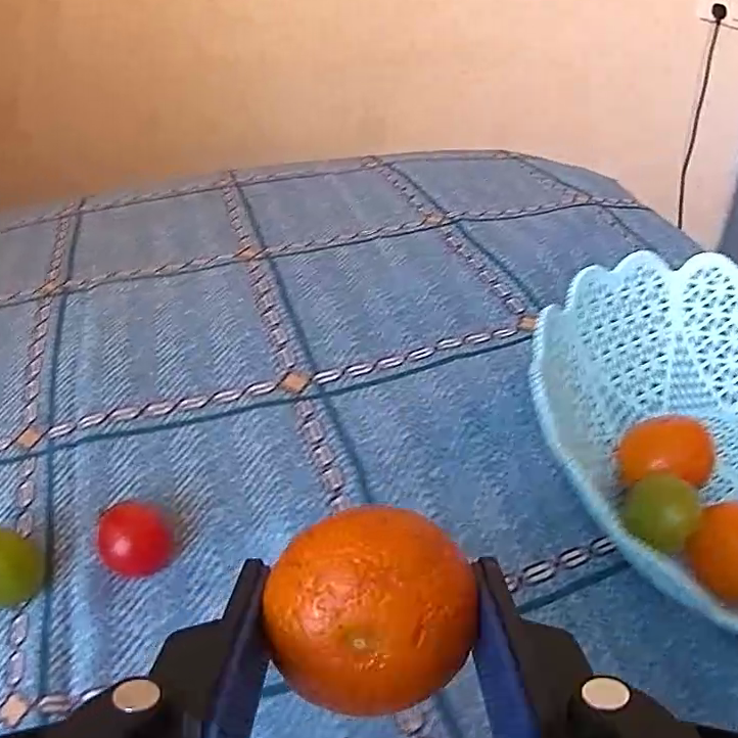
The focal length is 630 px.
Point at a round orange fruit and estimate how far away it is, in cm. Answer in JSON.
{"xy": [368, 599], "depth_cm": 9.6}
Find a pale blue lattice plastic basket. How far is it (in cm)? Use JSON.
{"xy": [715, 341], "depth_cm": 28.3}
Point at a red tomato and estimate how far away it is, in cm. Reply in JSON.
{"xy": [135, 540], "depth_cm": 20.0}
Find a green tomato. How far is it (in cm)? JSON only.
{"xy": [5, 571], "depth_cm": 18.3}
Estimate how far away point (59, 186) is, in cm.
95.0
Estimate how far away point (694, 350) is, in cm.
28.3
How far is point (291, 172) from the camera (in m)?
0.484
